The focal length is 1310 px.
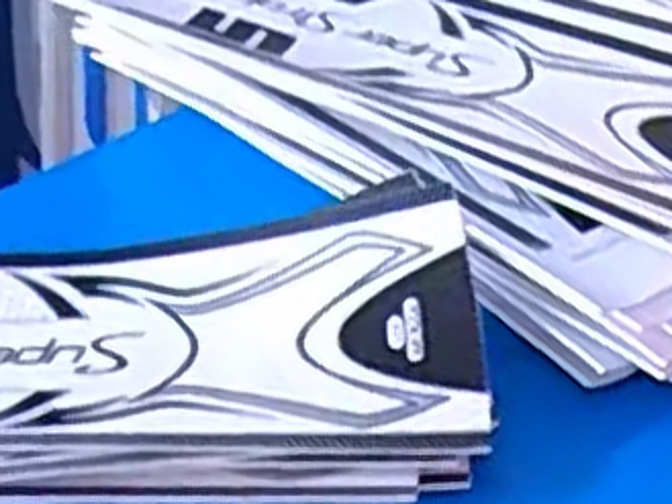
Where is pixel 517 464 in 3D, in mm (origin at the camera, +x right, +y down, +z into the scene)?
(56, 65, 404)

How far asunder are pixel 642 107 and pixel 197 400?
0.626 ft

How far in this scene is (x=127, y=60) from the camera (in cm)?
61.0

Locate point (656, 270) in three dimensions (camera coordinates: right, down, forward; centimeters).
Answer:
(10.3, 0.6, 42.1)

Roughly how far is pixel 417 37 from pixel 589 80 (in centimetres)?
7.5

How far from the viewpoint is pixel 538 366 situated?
424mm

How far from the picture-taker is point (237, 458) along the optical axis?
404 mm

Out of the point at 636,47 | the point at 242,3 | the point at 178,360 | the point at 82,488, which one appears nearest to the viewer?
the point at 82,488

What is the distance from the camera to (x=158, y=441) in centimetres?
40.9

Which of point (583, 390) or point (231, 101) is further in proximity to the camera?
point (231, 101)

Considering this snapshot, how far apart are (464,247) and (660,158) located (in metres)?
0.076

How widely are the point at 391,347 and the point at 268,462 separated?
5.7 cm

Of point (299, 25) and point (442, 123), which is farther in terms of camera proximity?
point (299, 25)

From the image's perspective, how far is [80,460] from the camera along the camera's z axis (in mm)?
407

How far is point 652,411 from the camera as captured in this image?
1.379ft

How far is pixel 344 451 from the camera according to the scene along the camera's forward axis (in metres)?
0.407

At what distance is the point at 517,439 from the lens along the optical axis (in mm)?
408

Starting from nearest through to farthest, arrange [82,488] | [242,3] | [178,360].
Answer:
[82,488] < [178,360] < [242,3]

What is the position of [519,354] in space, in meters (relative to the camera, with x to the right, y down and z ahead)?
(0.060, 0.033, 0.425)

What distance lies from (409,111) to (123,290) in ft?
0.414

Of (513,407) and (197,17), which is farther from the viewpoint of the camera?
(197,17)

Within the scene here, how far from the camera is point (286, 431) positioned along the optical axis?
412mm

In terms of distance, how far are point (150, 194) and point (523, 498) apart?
0.264 m
